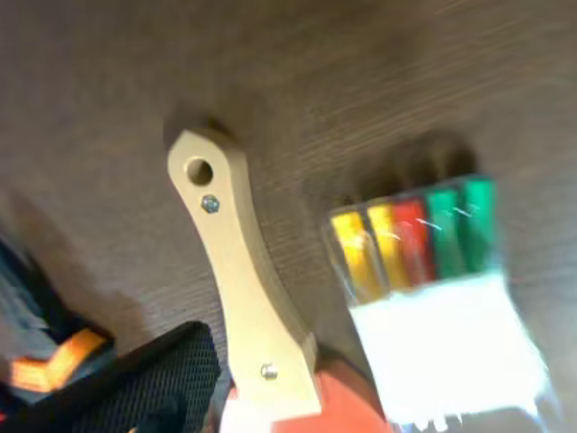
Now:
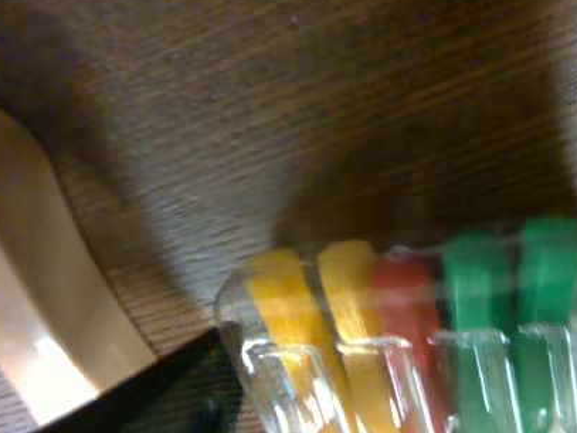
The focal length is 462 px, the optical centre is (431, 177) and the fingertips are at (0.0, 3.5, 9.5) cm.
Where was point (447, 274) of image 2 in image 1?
[429, 205]
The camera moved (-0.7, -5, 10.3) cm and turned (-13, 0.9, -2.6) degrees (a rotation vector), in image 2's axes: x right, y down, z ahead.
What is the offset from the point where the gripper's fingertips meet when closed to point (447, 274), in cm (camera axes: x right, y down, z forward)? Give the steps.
Match in image 1: (429, 205)
Lens distortion: small
Without the rotation = (429, 205) rotated by (13, -0.9, 2.6) degrees = (423, 99)
Shift in y = 99 − 274 = -175 px
Pixels from centre = 99 − 177 = -78 px
Depth = (focal length × move down − pixels from centre × move ahead) ÷ shift = (462 × (-5) − (-78) × 10.3) ÷ (-175) = (-2310 − (-803.4)) ÷ (-175) = -1506.6 ÷ (-175) = 8.6 cm
Right of the camera = (x − centre x) × depth ÷ focal length = (447 − 431) × 8.6 ÷ 462 = 0.3 cm
Down from the camera = (y − centre y) × depth ÷ focal length = (274 − 177) × 8.6 ÷ 462 = 1.8 cm
From the fingertips = (right, down, depth) − fingertips = (0.3, 1.8, 8.6) − (0.0, 3.5, 9.5) = (0.3, -1.7, -0.9) cm
Between the fingers? no
